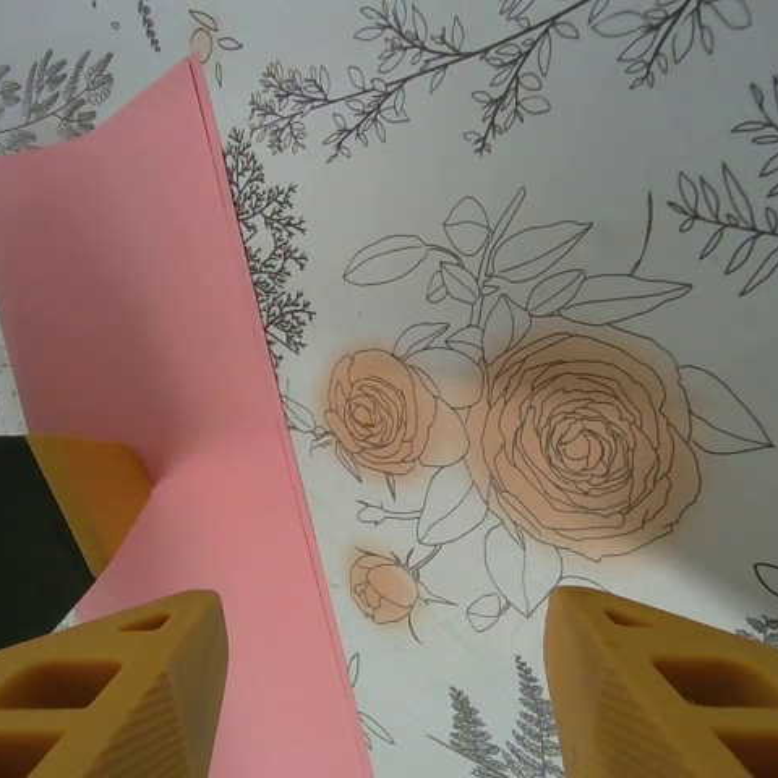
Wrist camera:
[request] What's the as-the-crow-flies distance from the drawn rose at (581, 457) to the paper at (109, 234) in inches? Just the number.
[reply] 5.5
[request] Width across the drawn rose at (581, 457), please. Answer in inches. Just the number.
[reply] 1.5
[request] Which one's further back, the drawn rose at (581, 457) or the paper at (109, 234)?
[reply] paper
